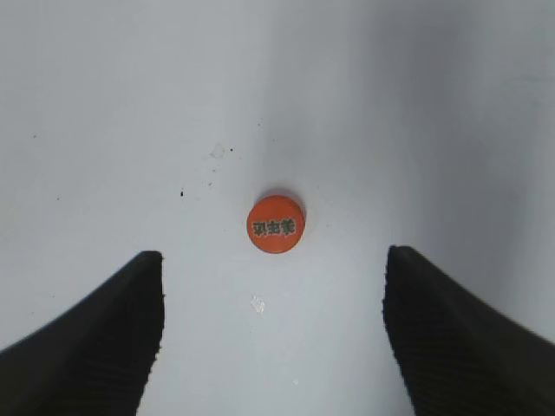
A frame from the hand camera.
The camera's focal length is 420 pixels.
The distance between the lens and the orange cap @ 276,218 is 21 cm.
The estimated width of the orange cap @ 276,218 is 3 cm.
